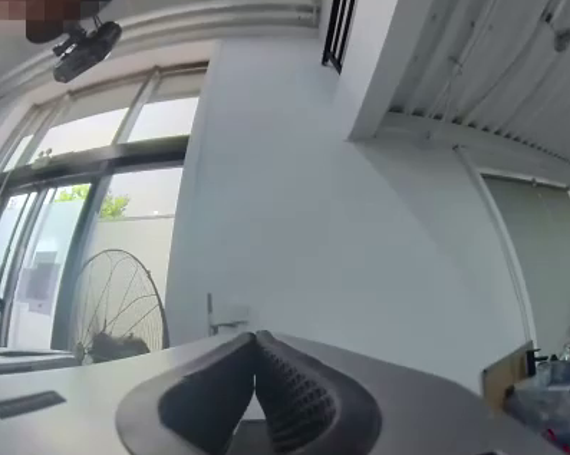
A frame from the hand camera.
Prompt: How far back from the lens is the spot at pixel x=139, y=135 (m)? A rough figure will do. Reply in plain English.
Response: It's about 1.9 m away.

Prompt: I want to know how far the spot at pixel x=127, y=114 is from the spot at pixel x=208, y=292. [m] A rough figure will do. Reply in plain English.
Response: Close to 2.4 m.

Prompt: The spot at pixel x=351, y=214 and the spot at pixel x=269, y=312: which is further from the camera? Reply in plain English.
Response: I'd go with the spot at pixel x=351, y=214.

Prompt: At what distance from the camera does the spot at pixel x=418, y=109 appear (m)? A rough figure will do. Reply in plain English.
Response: It's 1.8 m away.

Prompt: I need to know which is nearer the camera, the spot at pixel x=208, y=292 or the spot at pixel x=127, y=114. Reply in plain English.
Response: It's the spot at pixel x=208, y=292.

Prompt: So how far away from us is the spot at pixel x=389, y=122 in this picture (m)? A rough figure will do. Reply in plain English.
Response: Approximately 1.8 m.

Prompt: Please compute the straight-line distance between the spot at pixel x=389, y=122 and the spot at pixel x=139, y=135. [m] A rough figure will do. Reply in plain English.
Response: Straight line: 2.5 m.

